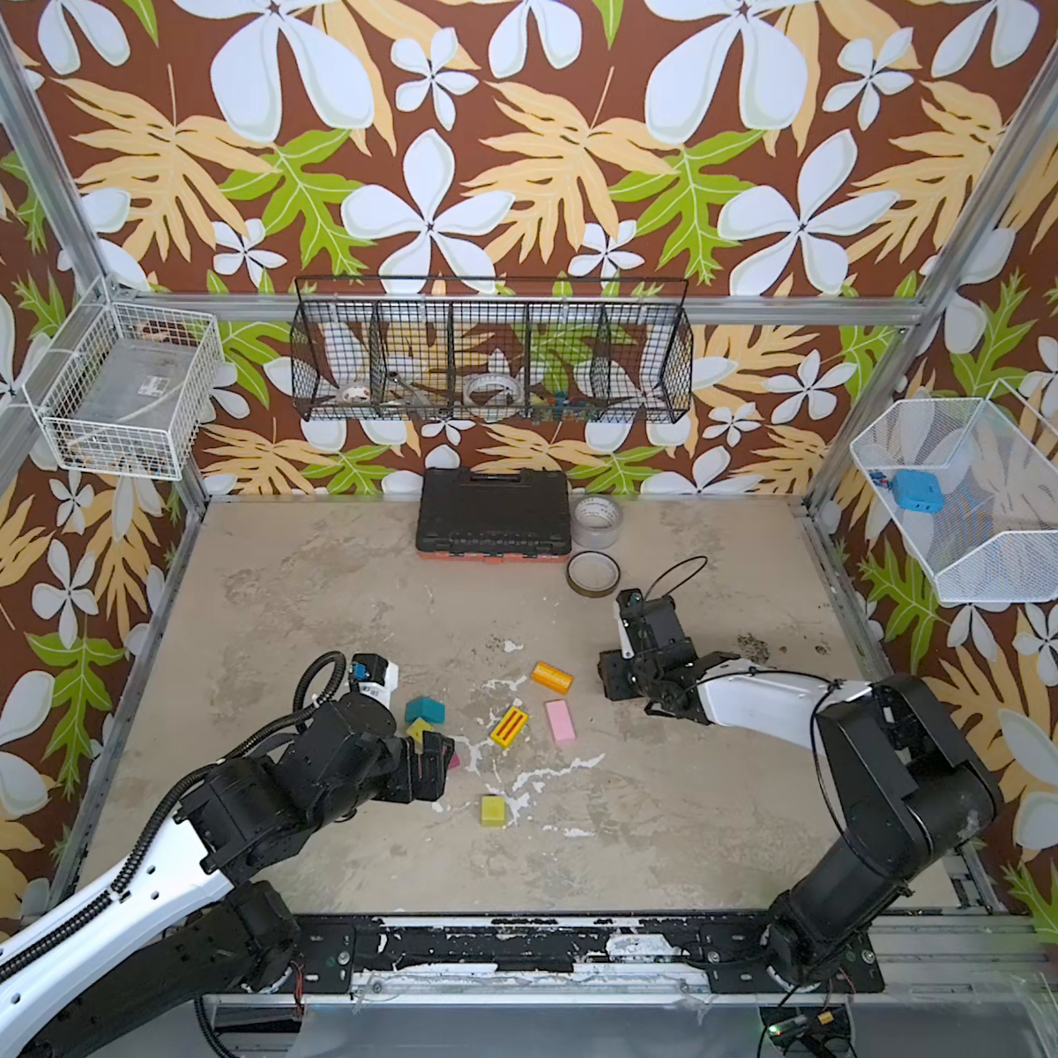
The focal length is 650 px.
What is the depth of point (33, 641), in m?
0.80
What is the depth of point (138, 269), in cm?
92.0
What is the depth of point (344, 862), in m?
0.82
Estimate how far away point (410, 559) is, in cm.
113.8
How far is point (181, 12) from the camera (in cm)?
69.9
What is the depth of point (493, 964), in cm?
75.5
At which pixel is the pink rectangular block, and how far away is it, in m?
(562, 729), 0.935 m
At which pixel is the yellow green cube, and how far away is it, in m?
(494, 813), 0.835 m
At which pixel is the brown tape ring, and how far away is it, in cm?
(591, 572), 111.4 cm
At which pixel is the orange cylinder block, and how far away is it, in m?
(553, 678), 0.980 m
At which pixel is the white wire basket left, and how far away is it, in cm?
(125, 388), 87.4 cm
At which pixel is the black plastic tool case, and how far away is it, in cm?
(463, 516), 115.2 cm
